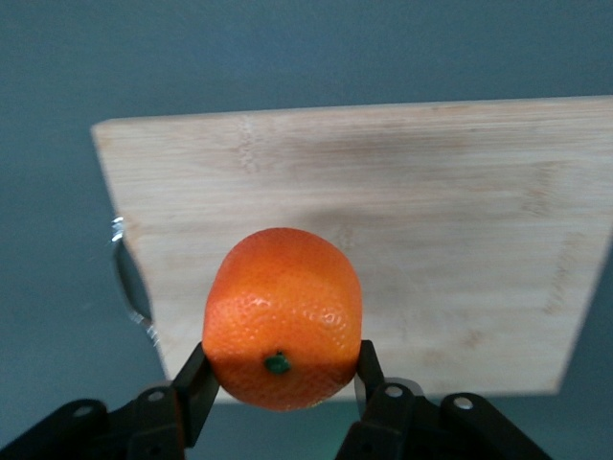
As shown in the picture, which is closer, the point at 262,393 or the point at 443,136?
the point at 262,393

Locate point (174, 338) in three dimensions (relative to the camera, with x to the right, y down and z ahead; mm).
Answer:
(-107, 83, 294)

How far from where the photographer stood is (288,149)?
0.225 m

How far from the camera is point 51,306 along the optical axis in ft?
0.969

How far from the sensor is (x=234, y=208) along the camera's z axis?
9.52 inches

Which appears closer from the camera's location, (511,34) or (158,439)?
(158,439)

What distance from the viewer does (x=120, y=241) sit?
0.267 m

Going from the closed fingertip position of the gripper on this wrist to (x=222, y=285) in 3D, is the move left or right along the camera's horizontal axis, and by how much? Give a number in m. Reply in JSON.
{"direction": "left", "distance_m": 0.022}

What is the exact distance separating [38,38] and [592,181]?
0.343 m

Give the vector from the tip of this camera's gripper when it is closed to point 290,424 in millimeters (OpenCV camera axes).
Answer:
(-8, 119, 189)

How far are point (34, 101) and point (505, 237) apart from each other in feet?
1.030

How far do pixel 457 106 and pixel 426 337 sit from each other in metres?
0.173

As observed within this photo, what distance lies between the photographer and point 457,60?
0.703ft

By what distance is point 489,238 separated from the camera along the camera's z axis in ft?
0.818

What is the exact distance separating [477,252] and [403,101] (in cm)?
11.4

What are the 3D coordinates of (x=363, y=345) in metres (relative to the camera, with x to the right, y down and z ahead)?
(0.022, 0.045, 0.149)

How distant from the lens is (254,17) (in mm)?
206

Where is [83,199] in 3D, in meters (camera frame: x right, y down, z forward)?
(-0.156, -0.024, 0.255)

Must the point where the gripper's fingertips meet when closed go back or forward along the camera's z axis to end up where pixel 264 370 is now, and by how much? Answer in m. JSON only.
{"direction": "back", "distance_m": 0.029}

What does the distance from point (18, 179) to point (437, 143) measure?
27.5 cm

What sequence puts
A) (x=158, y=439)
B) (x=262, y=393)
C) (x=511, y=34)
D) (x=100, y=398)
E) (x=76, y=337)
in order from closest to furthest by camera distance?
(x=158, y=439), (x=262, y=393), (x=511, y=34), (x=76, y=337), (x=100, y=398)

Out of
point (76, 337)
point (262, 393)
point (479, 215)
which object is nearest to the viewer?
point (262, 393)

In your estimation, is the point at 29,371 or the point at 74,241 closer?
the point at 74,241

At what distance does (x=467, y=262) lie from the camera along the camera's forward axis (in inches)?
10.17

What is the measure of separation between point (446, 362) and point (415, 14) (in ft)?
0.828

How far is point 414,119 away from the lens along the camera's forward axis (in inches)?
8.50

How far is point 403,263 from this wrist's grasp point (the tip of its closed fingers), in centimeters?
12.9
